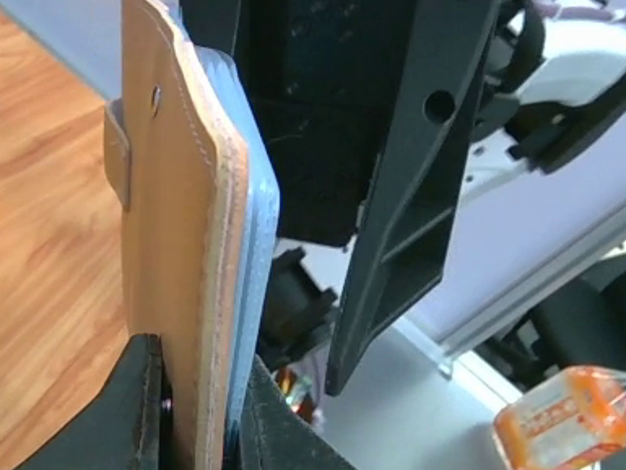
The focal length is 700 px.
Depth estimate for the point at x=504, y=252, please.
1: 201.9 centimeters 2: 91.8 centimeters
2
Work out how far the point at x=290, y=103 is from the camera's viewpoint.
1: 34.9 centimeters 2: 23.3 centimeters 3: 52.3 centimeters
2
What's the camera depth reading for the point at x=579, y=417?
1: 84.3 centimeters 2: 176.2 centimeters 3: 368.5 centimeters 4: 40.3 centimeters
1
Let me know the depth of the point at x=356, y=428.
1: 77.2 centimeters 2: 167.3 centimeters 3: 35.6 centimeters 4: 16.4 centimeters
1
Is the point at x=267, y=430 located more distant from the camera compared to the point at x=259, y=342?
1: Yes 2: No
2
